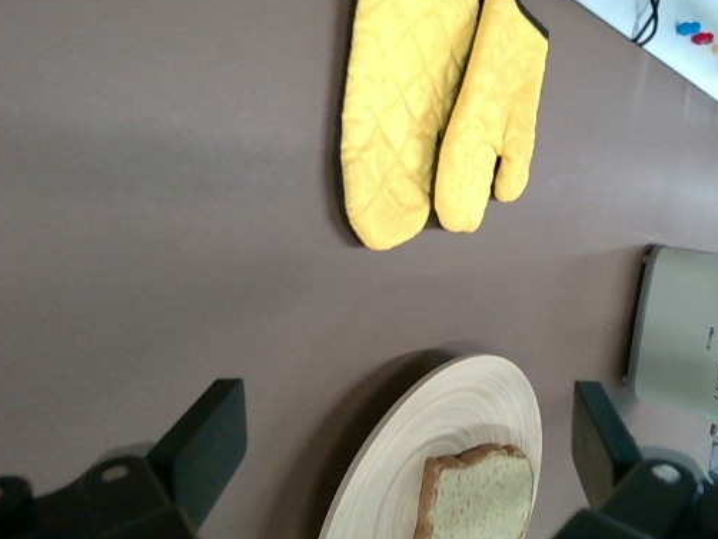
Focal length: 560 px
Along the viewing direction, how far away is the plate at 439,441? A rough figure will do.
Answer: 0.50 metres
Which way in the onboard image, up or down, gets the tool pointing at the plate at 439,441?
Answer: Down
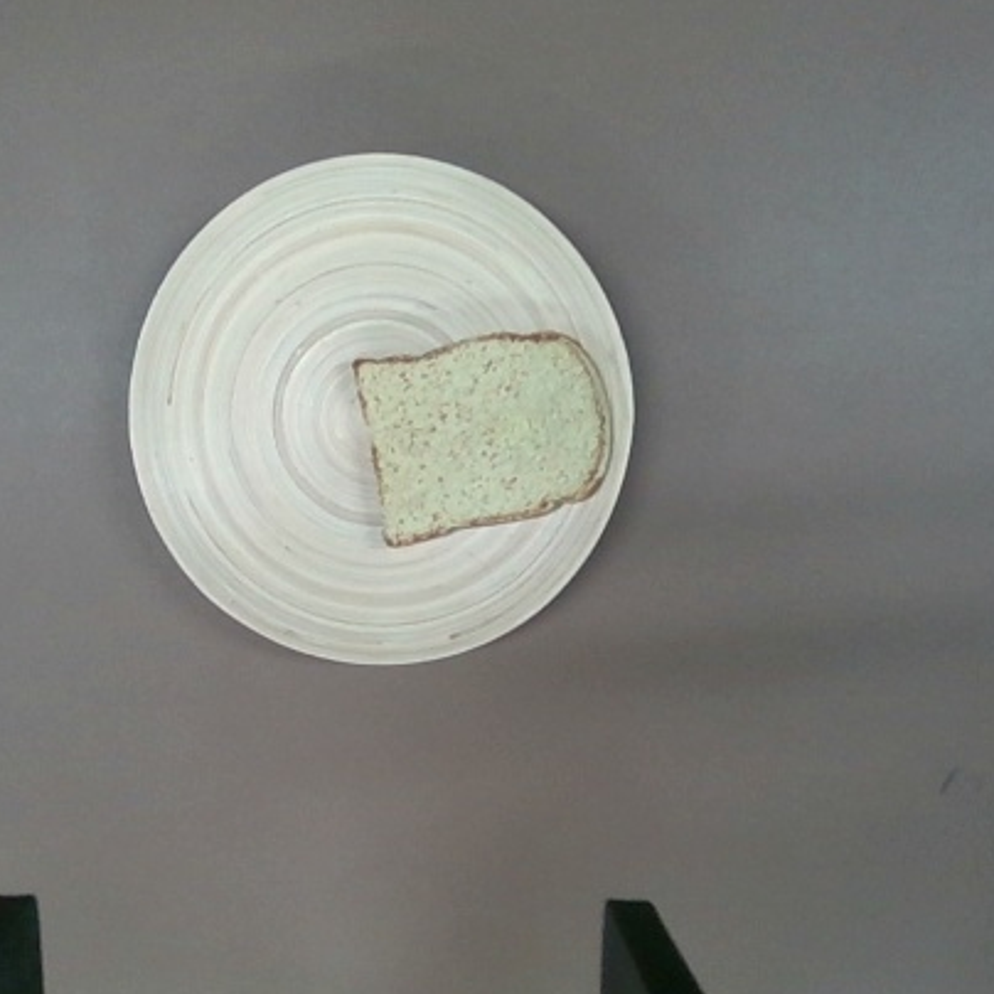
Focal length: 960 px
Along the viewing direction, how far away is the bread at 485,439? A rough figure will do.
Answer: 0.57 metres
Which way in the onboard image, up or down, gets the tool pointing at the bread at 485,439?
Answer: Up
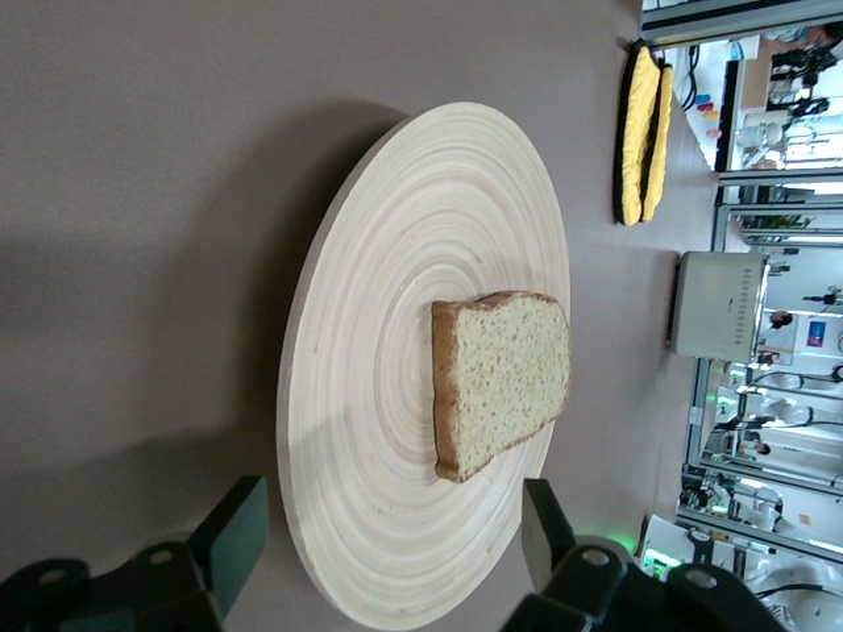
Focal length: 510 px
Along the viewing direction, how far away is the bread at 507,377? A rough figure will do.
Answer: 0.36 metres
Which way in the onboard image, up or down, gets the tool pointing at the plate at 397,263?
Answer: Up
